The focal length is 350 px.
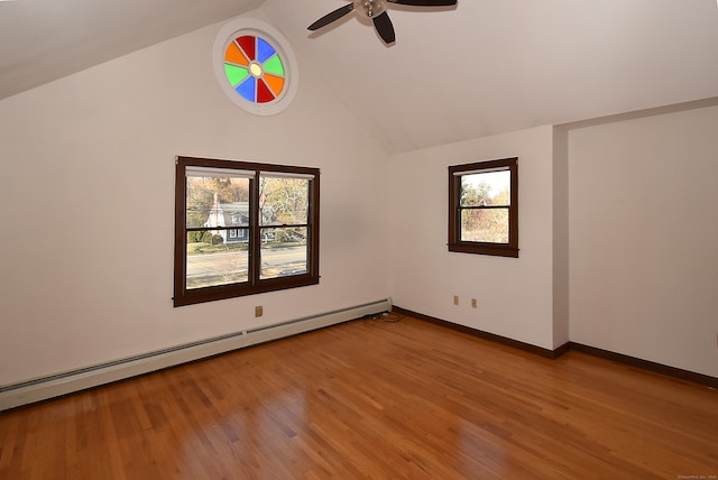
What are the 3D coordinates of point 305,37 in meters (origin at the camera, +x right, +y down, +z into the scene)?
(-0.60, -2.29, 3.99)

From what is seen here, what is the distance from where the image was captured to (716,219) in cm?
294

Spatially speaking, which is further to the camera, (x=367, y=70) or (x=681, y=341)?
(x=367, y=70)

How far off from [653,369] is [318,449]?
10.4ft

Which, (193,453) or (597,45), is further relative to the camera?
(597,45)

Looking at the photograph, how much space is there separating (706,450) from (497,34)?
3.25m

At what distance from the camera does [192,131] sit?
347 centimetres

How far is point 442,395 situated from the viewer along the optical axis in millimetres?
2867

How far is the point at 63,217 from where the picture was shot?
9.34 feet

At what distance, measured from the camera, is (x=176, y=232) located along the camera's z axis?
3396mm

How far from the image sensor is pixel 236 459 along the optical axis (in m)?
2.12

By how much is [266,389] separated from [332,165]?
9.23 feet

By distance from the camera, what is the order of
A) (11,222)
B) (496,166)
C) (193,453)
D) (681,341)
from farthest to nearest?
1. (496,166)
2. (681,341)
3. (11,222)
4. (193,453)

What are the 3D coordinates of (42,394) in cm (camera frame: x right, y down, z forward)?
(-248, 121, 276)

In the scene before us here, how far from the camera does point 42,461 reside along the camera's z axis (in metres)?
2.10

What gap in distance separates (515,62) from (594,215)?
177 cm

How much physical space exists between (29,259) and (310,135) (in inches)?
116

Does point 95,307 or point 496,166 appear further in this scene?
point 496,166

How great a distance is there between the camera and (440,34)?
3176 millimetres

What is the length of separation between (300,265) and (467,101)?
8.86 feet

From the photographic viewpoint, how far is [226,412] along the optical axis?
8.63 feet

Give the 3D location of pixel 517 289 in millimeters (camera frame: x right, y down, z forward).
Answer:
(1741, 548, 3869)

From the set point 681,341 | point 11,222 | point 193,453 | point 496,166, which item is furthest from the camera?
point 496,166
